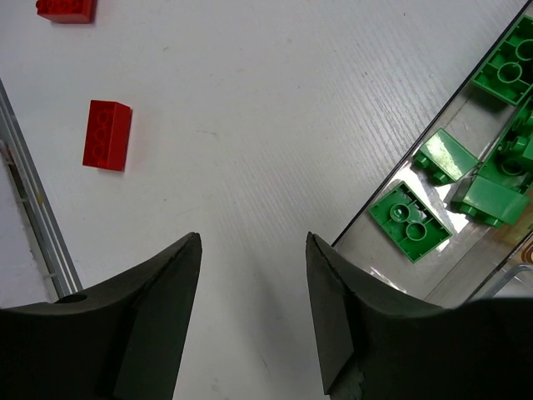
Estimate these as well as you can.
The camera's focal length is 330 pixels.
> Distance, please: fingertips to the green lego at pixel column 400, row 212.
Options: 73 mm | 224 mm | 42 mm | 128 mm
128 mm
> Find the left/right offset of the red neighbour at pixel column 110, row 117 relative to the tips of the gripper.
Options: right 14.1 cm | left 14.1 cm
left 14.1 cm
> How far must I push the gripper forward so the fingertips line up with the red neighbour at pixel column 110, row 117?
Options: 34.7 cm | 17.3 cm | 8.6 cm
17.3 cm
